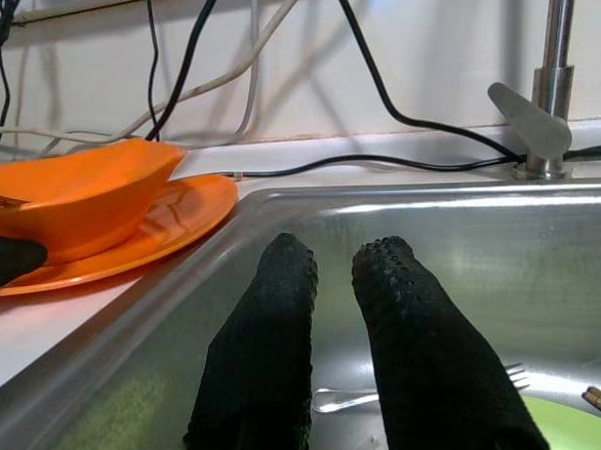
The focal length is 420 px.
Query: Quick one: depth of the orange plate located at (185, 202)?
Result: 38.6 cm
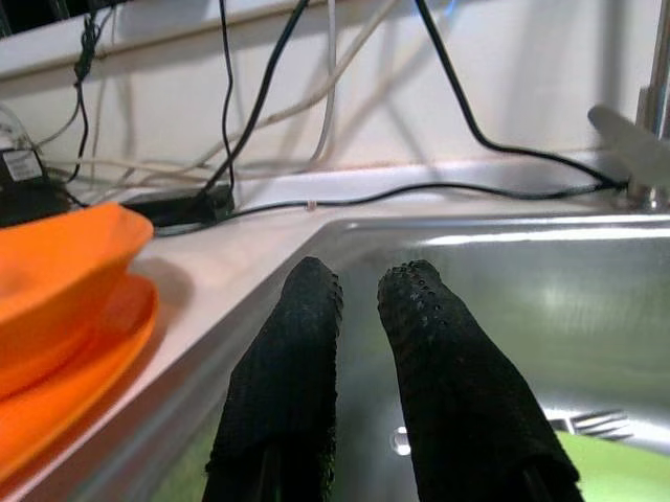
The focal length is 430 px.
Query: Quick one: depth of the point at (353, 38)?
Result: 39.8 cm
